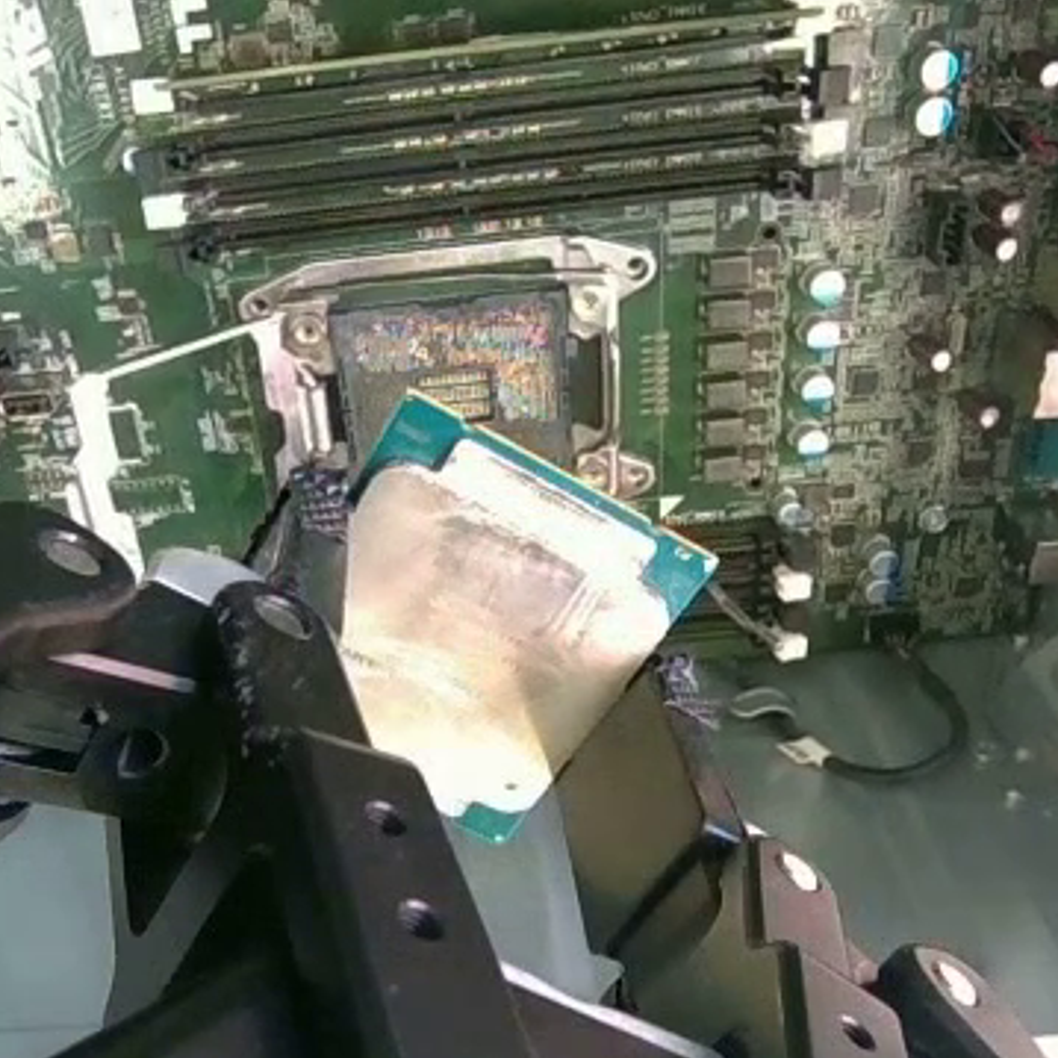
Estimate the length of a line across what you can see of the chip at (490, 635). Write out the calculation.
True size ≈ 3.8 cm
Edge pixels: (346, 554), (610, 703)
Size in the image = √((610 - 346)² + (703 - 554)²) = 303 px
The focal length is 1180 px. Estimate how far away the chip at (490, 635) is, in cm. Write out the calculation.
Distance = focal length · true size / size in the image = 1180 · 3.8 / 303 = 14.8 cm
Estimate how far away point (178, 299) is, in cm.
29.1
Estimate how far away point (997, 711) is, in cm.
30.5
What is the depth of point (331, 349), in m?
0.294
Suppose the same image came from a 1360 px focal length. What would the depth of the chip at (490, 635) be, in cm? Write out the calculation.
Distance = focal length · true size / size in the image = 1360 · 3.8 / 303 = 17.1 cm
